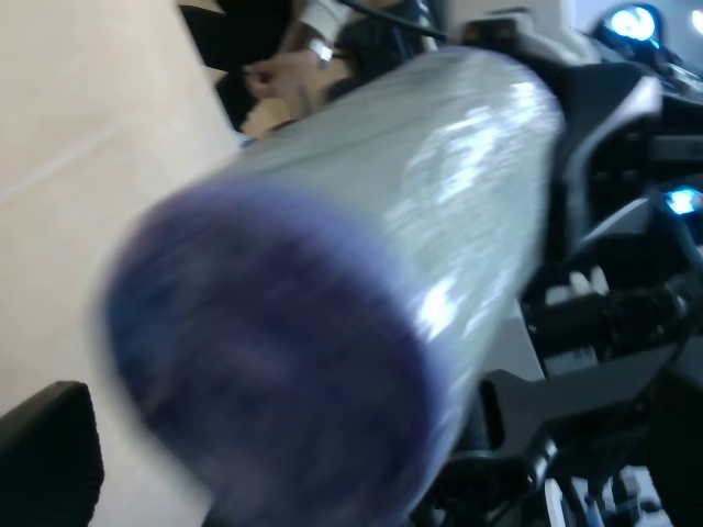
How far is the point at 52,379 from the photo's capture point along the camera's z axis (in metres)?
0.385

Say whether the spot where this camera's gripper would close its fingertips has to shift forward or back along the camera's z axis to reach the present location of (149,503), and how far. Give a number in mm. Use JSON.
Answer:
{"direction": "forward", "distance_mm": 307}

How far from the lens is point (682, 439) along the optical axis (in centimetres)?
10.9

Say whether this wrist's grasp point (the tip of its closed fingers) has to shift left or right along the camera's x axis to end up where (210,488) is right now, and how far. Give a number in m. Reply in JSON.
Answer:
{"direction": "left", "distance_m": 0.028}

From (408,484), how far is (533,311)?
2.496 ft

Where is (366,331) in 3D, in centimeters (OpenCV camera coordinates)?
(0.2, 0.9, 9.4)

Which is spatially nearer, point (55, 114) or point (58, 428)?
point (58, 428)

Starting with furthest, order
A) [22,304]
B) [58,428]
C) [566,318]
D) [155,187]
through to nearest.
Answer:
[566,318], [155,187], [22,304], [58,428]

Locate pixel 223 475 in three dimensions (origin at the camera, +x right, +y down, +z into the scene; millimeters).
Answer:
(-22, 35, 111)

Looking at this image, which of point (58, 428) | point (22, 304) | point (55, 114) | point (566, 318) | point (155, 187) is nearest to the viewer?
point (58, 428)

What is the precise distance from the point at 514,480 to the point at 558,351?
36.9cm

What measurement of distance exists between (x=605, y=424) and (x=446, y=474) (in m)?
0.119

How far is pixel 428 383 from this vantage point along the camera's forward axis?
9.5cm

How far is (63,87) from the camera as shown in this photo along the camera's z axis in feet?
1.600

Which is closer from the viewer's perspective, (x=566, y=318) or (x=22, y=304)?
(x=22, y=304)

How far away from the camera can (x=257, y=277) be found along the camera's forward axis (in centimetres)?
9.8

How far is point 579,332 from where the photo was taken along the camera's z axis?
2.620 ft

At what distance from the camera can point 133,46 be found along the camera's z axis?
24.01 inches

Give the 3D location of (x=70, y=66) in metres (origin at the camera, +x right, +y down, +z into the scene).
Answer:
(-0.212, -0.149, 0.505)

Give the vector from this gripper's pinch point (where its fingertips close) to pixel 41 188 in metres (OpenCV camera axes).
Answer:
(-0.203, -0.077, 0.309)

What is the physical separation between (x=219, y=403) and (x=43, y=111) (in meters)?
0.417

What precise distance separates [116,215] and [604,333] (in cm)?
56.6

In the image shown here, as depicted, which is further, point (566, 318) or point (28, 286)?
point (566, 318)

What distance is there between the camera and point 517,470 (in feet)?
1.524

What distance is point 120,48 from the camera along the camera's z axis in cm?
58.7

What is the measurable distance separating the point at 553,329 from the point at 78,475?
0.751m

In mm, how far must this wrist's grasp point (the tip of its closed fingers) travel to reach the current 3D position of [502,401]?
406
